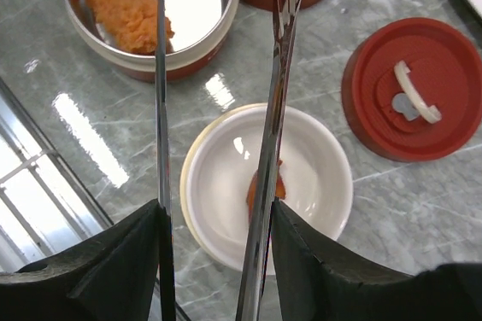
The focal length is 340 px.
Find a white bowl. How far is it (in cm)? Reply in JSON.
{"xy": [220, 165], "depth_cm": 25.2}
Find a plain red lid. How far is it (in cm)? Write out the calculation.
Position in the image: (448, 75)
Endpoints: (414, 18), (414, 160)
Apparent size = 160 − 18 = 142 px
True size ≈ 11.3 cm
Distance = focal length × true size / apparent size = 340 × 11.3 / 142 = 27.1 cm
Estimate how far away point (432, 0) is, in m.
0.284
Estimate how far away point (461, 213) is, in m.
0.285
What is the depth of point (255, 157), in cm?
25.6
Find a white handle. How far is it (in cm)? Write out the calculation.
Position in the image: (431, 113)
Endpoints: (395, 65), (436, 122)
Apparent size = √((436 − 395)² + (122 − 65)²) = 70 px
True size ≈ 5.3 cm
Distance = focal length × true size / apparent size = 340 × 5.3 / 70 = 25.7 cm
